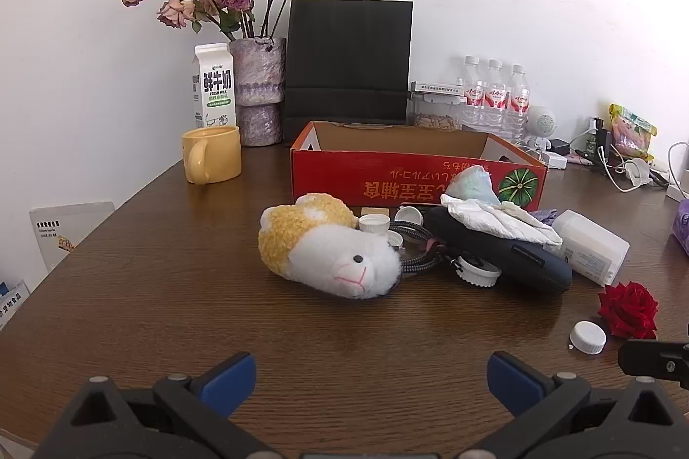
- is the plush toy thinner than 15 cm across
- yes
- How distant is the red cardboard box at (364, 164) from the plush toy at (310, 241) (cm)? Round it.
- about 18 cm
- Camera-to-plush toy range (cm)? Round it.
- about 26 cm
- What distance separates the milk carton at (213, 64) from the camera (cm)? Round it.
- about 58 cm
